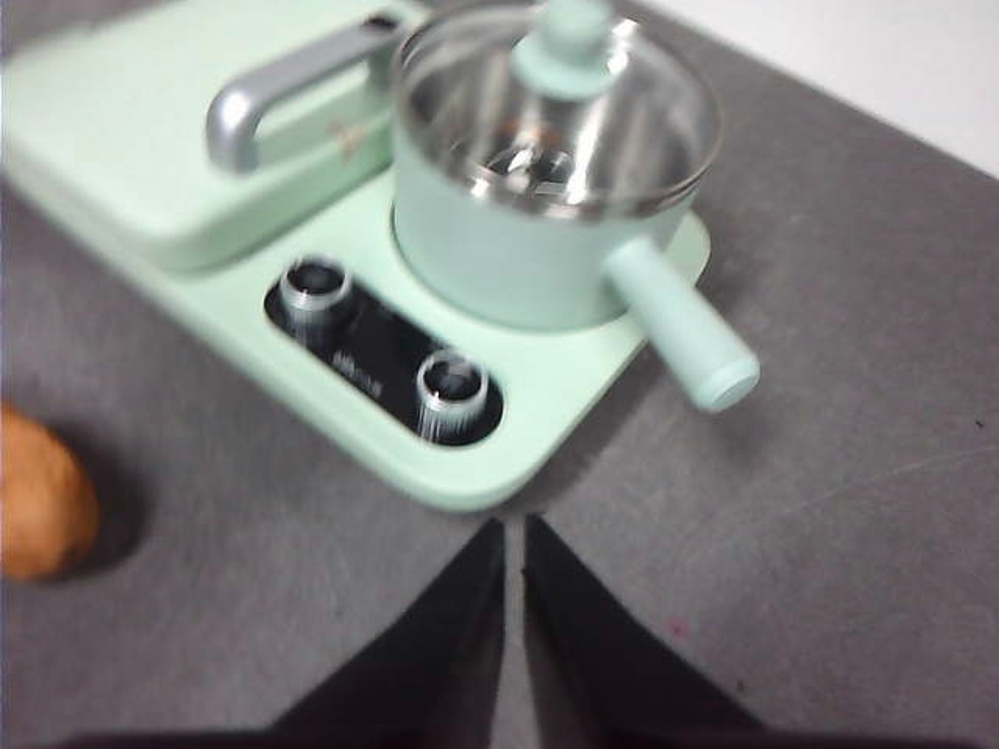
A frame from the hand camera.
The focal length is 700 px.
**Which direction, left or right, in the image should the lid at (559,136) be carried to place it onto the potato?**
Left

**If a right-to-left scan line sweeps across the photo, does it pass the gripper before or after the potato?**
Before

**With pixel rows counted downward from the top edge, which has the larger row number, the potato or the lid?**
The potato

